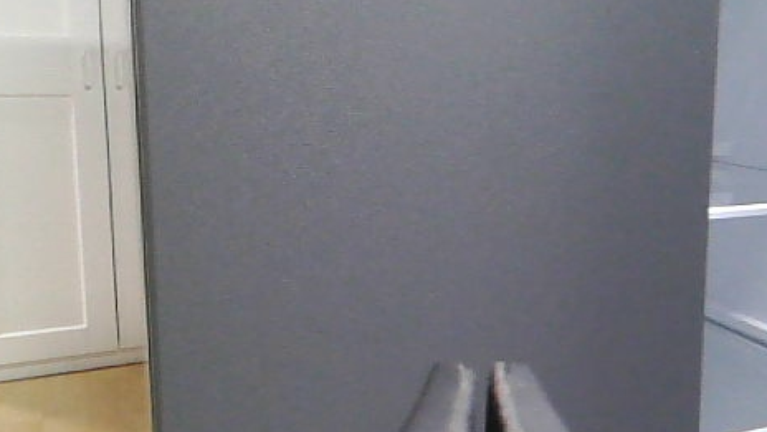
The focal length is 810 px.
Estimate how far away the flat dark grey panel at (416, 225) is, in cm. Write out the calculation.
Physical size ≈ 43.3 cm
Endpoints: (146, 225), (706, 225)
Size in the image = 706 - 146 = 560 px
Depth = focal length · physical size / size in the image = 810 · 43.3 / 560 = 62.6 cm
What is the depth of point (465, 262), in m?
0.60
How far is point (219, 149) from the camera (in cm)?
51.2
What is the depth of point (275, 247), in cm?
53.5
